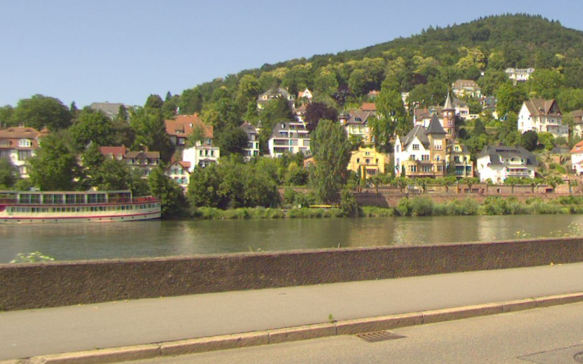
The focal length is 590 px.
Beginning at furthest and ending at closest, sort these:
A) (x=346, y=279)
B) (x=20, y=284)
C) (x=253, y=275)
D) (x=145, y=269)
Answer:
1. (x=346, y=279)
2. (x=253, y=275)
3. (x=145, y=269)
4. (x=20, y=284)

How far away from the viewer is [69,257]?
9.09 meters

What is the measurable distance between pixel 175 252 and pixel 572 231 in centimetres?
943

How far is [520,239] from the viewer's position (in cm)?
1234

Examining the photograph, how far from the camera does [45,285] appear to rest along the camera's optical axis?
8.70 metres

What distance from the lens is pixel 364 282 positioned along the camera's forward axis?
1005 cm

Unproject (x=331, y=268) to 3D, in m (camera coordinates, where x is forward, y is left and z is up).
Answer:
(10.49, -0.74, -1.48)

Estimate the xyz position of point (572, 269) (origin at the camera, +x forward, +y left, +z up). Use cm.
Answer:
(1123, -569, -170)

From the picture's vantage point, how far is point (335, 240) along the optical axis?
12698 mm

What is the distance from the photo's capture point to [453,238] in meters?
11.8

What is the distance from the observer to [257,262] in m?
9.91

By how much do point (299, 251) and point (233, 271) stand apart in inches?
46.6

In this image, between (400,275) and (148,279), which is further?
(400,275)

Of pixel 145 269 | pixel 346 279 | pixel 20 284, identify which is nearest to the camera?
pixel 20 284

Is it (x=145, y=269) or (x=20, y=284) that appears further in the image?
(x=145, y=269)

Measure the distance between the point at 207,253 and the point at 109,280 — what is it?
1455 millimetres

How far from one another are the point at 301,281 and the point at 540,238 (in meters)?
5.95

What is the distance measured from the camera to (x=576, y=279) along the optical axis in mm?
9897

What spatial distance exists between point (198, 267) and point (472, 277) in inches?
188

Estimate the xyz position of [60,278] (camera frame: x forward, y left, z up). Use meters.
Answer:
(8.77, 3.20, -1.31)

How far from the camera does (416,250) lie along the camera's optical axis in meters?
11.2

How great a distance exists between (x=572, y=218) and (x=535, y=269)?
480 cm

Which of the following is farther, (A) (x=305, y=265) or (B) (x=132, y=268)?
(A) (x=305, y=265)
